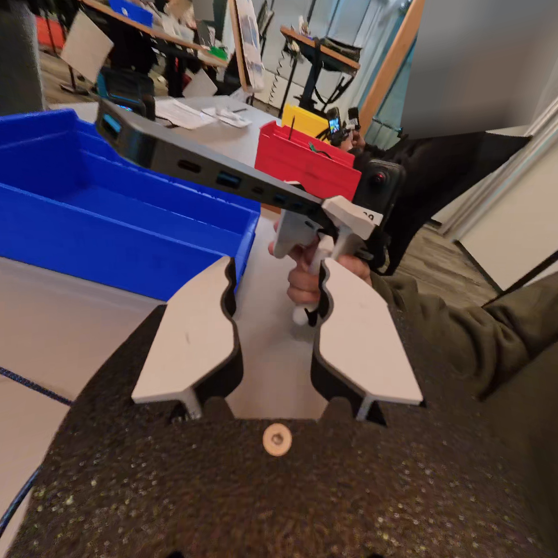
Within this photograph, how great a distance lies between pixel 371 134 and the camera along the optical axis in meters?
4.043

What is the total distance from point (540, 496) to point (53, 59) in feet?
17.701

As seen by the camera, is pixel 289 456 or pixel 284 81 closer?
pixel 289 456

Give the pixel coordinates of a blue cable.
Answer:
[35,386]

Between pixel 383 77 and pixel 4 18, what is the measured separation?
3.517 meters

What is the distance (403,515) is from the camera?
4.0 centimetres

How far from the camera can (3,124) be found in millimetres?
250

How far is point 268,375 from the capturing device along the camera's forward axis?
25.3 centimetres

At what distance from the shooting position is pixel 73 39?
214.1 centimetres

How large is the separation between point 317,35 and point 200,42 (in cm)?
289.0

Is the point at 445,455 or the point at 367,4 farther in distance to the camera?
the point at 367,4

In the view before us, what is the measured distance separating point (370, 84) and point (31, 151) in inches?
217.20

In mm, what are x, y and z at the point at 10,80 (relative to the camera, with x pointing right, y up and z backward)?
(-788, 580, -686)

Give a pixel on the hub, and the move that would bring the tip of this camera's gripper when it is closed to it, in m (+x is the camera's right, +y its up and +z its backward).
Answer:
(193, 163), offset (-0.031, 0.031, 0.058)

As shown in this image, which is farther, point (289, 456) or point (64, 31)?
point (64, 31)

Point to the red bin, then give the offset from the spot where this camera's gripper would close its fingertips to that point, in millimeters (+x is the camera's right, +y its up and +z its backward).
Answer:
(305, 163), offset (67, 286, -457)

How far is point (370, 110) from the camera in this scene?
3118mm

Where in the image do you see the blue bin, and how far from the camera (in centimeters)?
[121,229], 20.0 centimeters

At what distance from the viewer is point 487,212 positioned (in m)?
3.101

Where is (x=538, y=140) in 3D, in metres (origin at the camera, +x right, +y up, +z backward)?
(2.897, 1.545, -2.612)

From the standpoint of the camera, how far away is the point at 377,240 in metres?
0.198
